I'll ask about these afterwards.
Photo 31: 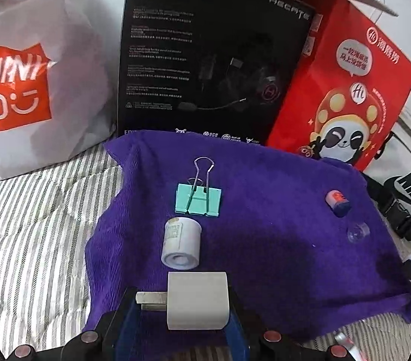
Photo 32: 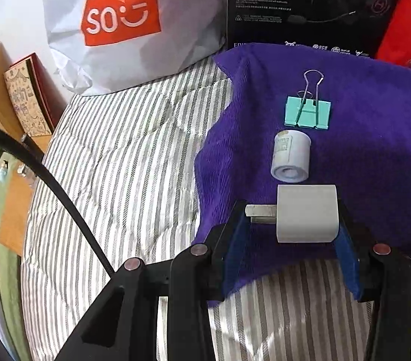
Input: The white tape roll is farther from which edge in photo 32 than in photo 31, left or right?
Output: left
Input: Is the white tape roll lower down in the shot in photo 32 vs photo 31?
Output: no
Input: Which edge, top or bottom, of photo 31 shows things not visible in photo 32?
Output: top
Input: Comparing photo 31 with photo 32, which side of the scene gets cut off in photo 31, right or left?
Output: left
